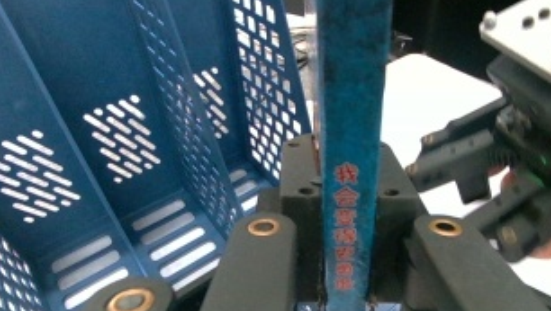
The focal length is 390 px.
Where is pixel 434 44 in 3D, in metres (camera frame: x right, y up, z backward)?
(0.745, 0.520, -1.789)

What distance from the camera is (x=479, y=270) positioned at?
0.201ft

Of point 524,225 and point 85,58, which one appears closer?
point 524,225

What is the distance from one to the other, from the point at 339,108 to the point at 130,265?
15.04 inches

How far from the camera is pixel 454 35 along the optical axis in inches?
65.82

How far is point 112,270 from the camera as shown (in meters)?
0.389

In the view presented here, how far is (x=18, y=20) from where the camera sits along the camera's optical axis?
0.967ft

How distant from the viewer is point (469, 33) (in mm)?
1608

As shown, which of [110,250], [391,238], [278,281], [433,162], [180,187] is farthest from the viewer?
[180,187]

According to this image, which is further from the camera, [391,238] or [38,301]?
[38,301]

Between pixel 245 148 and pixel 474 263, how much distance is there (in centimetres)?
42.6

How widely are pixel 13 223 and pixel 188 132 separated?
185 millimetres

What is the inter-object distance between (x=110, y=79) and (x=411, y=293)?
33.4 centimetres

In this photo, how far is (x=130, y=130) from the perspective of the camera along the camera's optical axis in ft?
1.269

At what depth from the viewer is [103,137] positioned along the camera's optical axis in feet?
1.230

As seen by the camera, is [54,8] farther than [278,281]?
Yes

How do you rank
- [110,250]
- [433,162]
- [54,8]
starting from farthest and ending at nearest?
[110,250] → [54,8] → [433,162]

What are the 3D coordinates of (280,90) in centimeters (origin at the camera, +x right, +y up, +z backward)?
(0.5, 5.7, -34.9)

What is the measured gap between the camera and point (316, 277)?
0.290 feet

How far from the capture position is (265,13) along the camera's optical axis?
320 mm

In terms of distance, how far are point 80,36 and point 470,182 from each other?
30.5 centimetres

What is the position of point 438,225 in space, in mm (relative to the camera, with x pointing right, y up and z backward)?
(33, -14, -76)

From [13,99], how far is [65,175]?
0.269 feet
